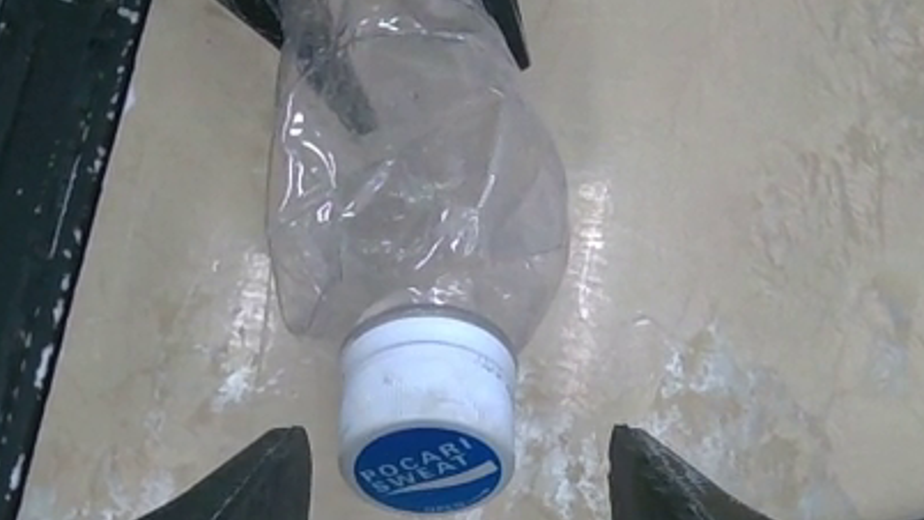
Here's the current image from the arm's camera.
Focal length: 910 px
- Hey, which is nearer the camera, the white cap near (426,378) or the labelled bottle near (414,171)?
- the white cap
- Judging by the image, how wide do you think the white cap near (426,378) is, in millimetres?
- 28 mm
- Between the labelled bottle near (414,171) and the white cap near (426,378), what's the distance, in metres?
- 0.046 m
